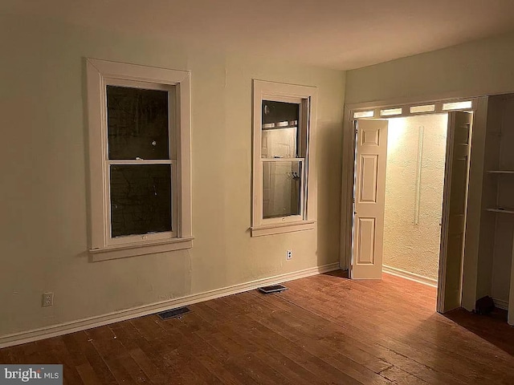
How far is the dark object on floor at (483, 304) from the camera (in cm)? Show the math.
Opposite edges: (475, 305), (495, 305)
Physical span ≈ 19.6 cm
Span in the image = 495 - 475 = 20 px
Focal length ≈ 410 px
Depth = focal length × physical span / span in the image = 410 × 19.6 / 20 = 401.8 cm
